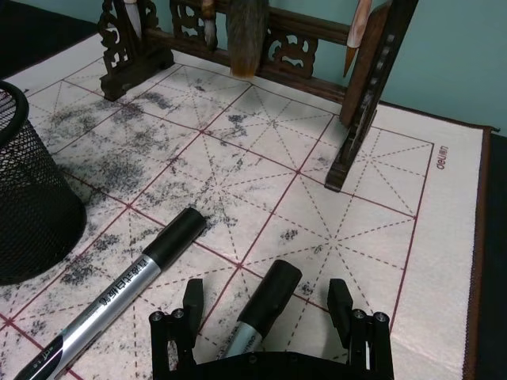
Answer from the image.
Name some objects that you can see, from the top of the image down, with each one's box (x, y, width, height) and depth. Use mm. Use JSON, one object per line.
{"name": "dark wooden brush rack", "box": [98, 0, 319, 191], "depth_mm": 247}
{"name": "calligraphy brush", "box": [343, 0, 29, 78], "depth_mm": 200}
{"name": "calligraphy brush", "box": [226, 0, 43, 78], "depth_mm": 219}
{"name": "calligraphy brush", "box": [201, 0, 17, 50], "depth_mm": 255}
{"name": "black mesh pen holder", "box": [0, 81, 86, 204], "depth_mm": 187}
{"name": "silver black marker", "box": [14, 208, 192, 172], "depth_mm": 207}
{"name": "silver black marker", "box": [221, 260, 81, 99], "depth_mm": 182}

